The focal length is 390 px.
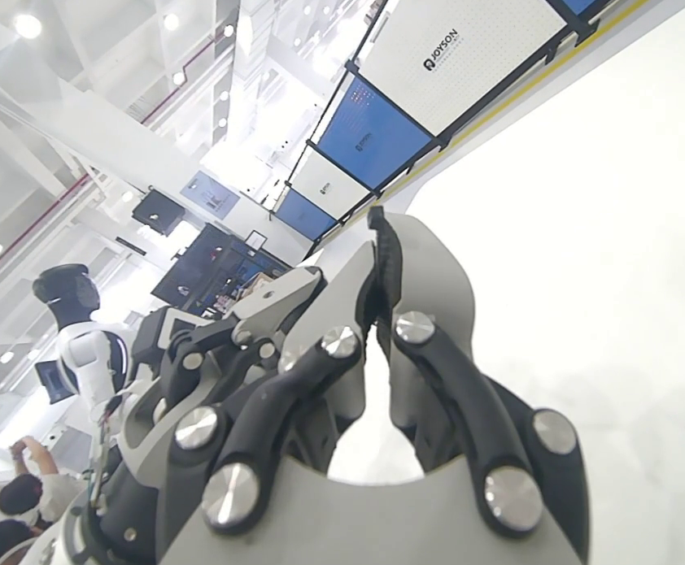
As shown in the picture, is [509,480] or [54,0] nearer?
[509,480]

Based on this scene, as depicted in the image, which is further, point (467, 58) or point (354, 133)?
point (354, 133)

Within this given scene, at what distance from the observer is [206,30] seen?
24.762ft

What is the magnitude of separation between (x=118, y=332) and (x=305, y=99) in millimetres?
7836

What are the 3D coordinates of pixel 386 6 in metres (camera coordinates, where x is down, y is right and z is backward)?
(-1.870, 0.307, -2.277)

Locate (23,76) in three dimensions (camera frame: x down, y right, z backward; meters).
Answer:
(-2.668, -4.054, -4.897)

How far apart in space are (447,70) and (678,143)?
2.72 m

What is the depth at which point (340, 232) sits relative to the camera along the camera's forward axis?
16.533ft

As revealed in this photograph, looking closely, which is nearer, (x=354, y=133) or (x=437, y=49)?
(x=437, y=49)

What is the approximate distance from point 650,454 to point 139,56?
29.344 ft

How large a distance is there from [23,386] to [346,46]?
9.78 meters

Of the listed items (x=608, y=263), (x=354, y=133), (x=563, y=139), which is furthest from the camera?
(x=354, y=133)

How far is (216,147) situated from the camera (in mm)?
7985

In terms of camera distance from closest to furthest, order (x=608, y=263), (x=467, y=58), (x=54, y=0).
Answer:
(x=608, y=263)
(x=467, y=58)
(x=54, y=0)

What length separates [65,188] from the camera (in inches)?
309.00

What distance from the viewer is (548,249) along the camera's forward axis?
0.27 m

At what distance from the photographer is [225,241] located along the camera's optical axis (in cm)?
497.6

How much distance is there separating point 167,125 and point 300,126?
107.37 inches

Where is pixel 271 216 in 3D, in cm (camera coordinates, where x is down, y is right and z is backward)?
(-108.9, -106.0, -594.3)

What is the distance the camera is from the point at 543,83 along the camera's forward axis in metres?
1.95

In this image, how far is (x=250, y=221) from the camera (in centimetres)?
587.2

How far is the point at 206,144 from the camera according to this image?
7.98 metres

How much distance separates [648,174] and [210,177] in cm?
613.6
